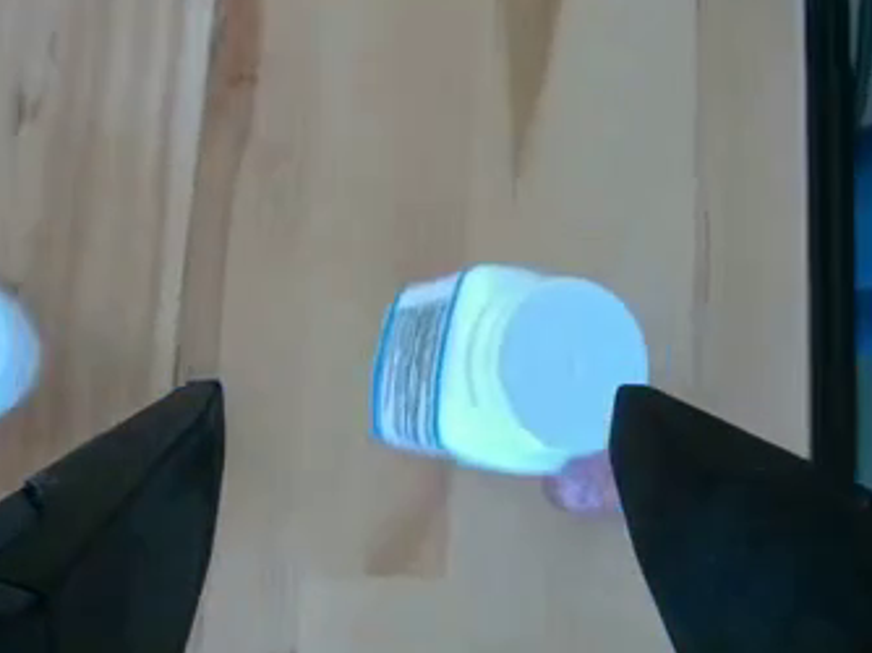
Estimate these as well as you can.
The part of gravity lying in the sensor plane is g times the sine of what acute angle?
Approximately 22°

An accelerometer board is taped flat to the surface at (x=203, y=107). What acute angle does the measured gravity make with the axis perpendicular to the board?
Approximately 0°

